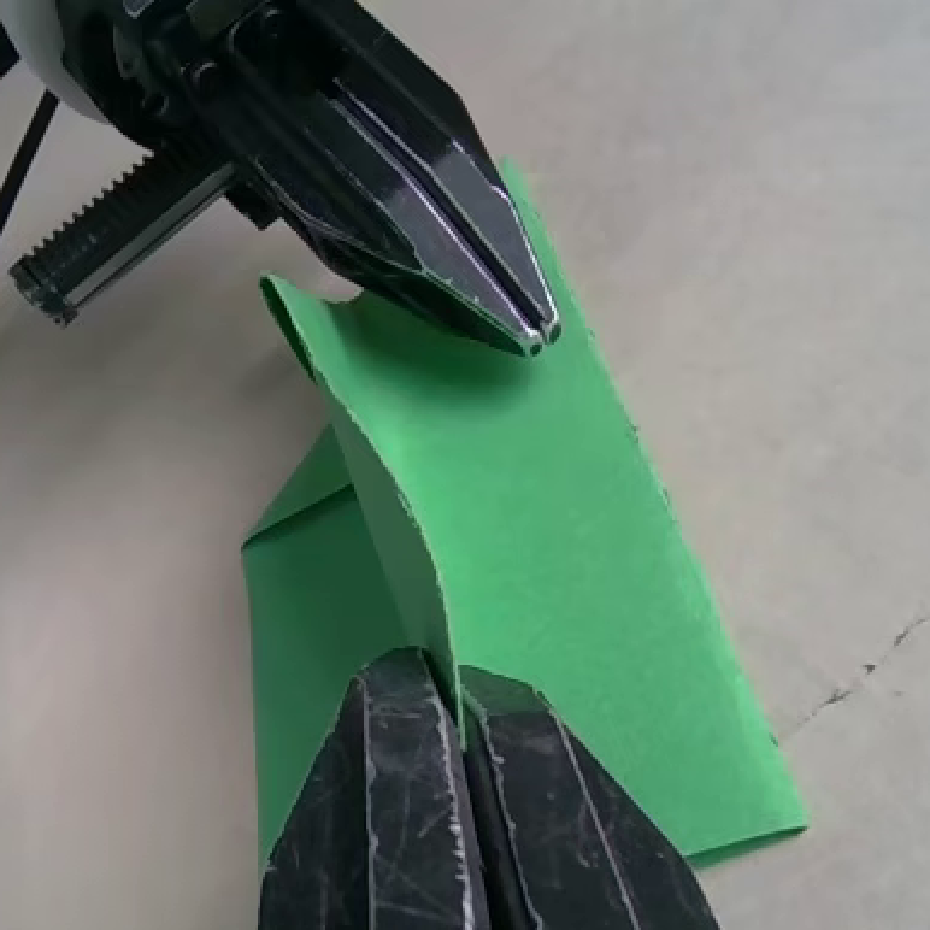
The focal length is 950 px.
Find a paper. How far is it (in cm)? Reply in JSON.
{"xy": [478, 516], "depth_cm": 14.0}
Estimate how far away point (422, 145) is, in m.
0.144
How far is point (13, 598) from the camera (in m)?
0.231
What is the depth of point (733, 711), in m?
0.115
